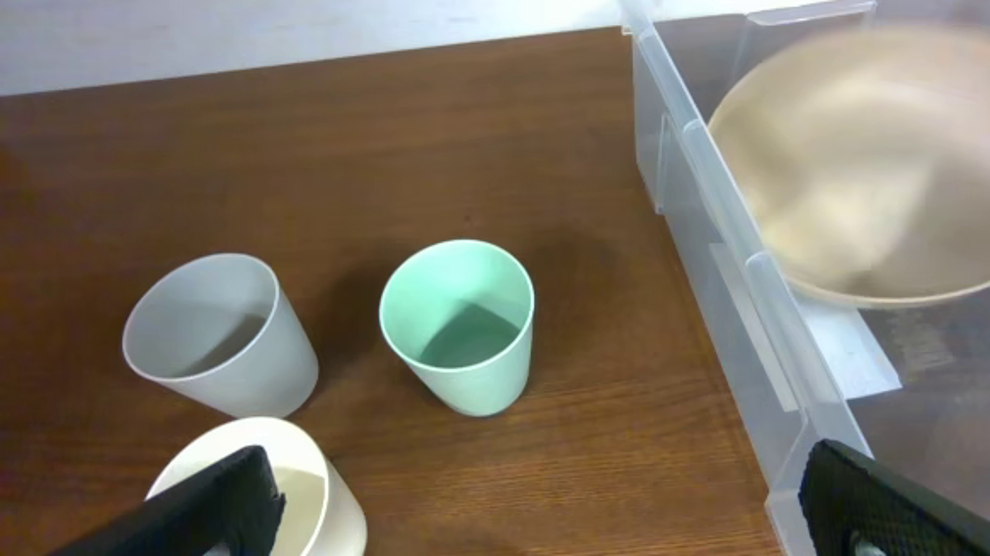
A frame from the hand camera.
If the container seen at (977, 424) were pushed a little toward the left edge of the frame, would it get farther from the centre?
no
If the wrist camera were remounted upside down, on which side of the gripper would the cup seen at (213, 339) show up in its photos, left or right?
right
